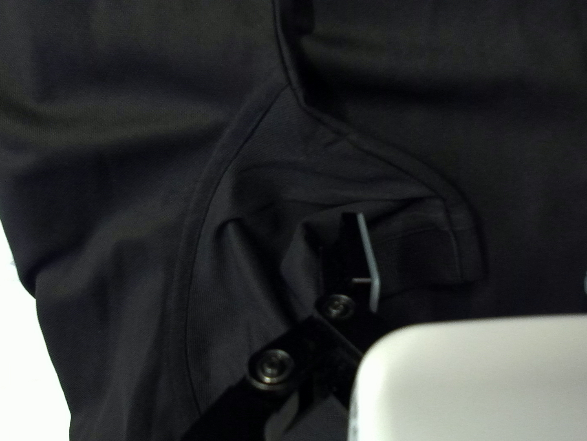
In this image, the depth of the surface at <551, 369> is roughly 6.9 cm.
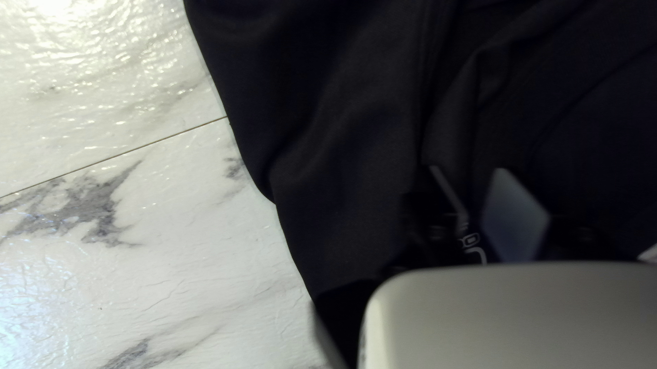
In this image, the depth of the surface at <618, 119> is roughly 19.5 cm.
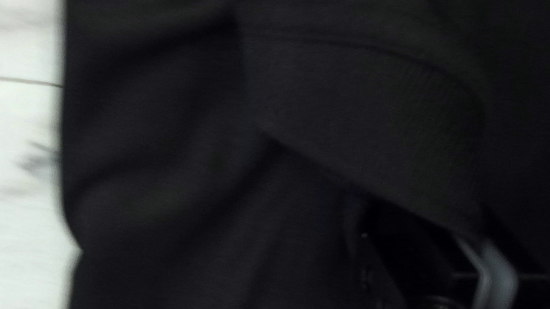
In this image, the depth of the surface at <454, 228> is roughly 14.1 cm.
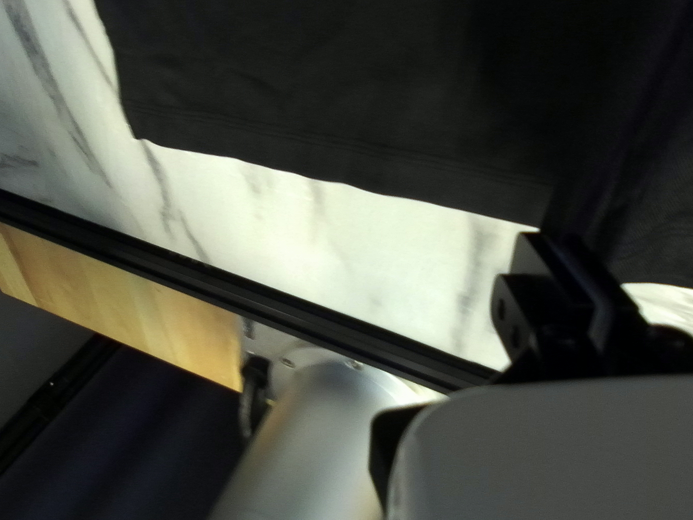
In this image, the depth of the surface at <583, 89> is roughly 18.8 cm.
